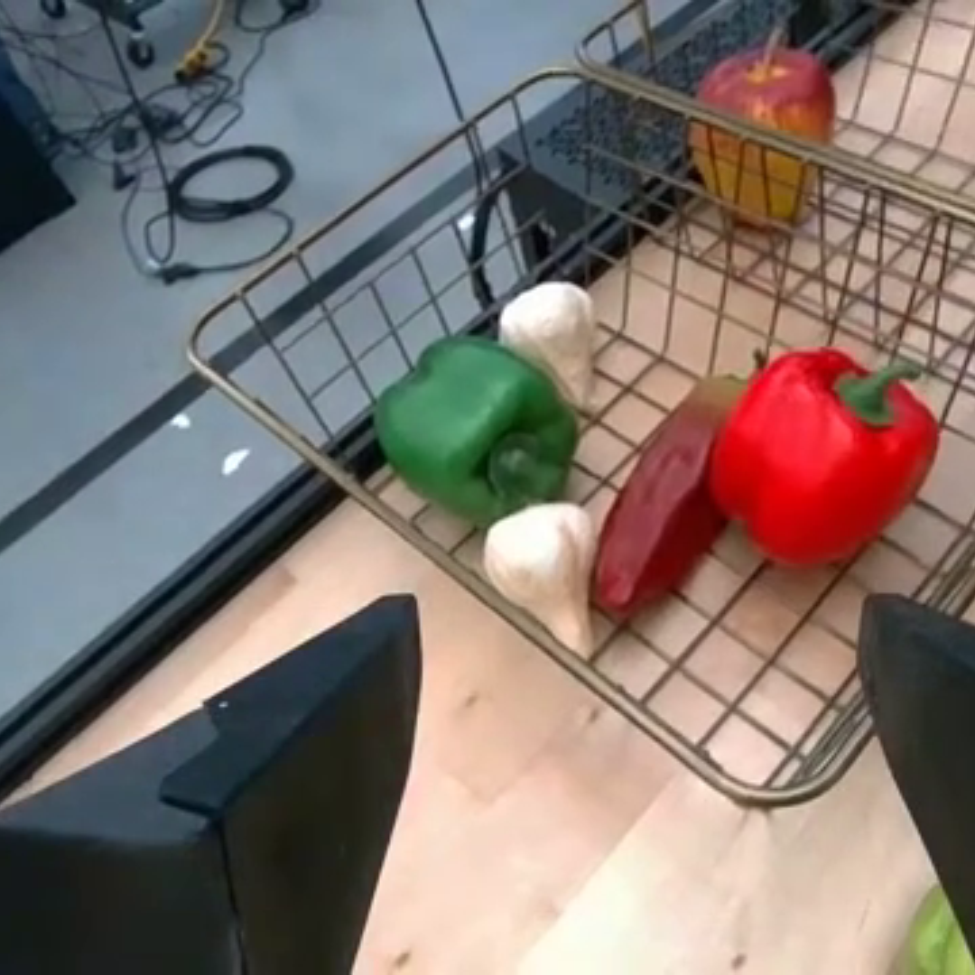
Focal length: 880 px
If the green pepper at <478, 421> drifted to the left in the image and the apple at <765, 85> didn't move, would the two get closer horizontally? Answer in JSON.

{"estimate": "no"}

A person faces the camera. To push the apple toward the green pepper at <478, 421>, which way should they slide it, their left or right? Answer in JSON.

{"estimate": "right"}

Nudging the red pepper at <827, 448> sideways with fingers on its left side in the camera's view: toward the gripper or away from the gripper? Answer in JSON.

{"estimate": "away from the gripper"}

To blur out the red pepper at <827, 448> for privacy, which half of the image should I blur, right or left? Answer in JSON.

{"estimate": "right"}

